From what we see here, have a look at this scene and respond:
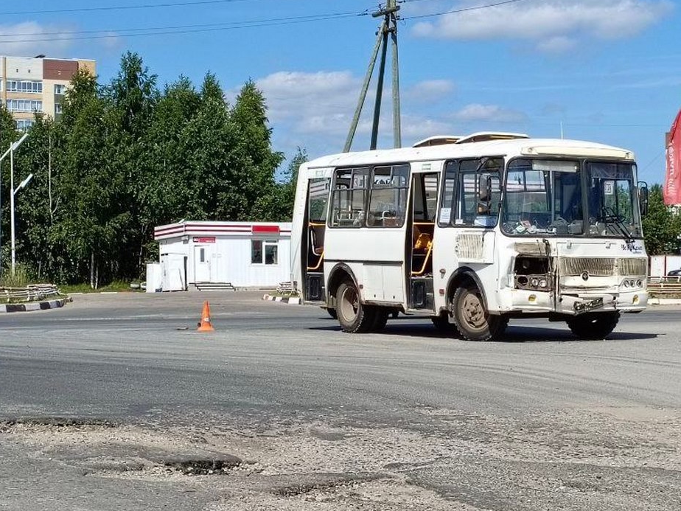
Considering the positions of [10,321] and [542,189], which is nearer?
[542,189]

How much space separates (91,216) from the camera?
7758 cm

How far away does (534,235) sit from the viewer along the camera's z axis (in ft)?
56.8

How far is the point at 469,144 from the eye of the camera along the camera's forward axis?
18.5 metres

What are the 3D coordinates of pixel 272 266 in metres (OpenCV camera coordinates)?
(-3.38, 0.55, 55.90)

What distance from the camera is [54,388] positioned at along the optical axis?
11.5 m

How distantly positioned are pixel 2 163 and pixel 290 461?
7352 centimetres

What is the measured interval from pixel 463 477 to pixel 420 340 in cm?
1185

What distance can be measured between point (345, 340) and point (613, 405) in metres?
8.77

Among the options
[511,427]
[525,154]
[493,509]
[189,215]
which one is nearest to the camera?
[493,509]

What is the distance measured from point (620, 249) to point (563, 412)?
839 cm

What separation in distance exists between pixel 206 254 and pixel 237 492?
159ft

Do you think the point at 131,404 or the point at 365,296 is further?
the point at 365,296

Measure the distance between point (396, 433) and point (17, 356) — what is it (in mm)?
8083

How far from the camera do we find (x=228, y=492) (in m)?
6.67

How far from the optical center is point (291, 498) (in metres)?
6.51

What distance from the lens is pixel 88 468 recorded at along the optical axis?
737cm

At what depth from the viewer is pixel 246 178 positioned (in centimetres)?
7336

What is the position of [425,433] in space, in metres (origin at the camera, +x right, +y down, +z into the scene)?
(0.66, 1.39, 8.77)

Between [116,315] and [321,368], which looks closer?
[321,368]

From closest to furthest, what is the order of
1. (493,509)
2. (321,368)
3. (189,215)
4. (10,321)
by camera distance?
(493,509), (321,368), (10,321), (189,215)

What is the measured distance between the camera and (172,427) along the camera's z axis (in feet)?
29.6

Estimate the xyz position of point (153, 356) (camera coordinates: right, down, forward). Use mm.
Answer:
(-2544, 1375, 15345)
